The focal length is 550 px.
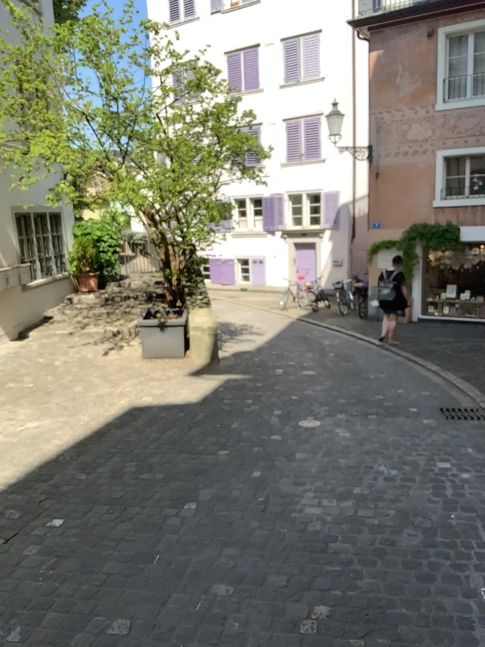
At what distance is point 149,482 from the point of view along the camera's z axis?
12.0 ft

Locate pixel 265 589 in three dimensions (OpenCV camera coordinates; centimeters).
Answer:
(10, 120, 244)

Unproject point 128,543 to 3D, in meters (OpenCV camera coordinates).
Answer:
(-0.61, 1.18, 2.89)

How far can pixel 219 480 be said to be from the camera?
367 centimetres

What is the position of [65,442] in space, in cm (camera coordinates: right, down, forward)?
(-149, 101, 457)

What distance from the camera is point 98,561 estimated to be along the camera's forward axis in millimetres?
2734

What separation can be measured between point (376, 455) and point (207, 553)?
1722mm

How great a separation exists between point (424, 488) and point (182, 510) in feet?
4.97

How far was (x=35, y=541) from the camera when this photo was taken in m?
2.97

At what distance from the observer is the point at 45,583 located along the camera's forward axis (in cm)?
256

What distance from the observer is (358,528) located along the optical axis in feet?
9.66

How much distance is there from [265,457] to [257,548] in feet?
4.21

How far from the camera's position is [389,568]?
255 cm

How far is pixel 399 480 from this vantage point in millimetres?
3551

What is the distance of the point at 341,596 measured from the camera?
235 centimetres
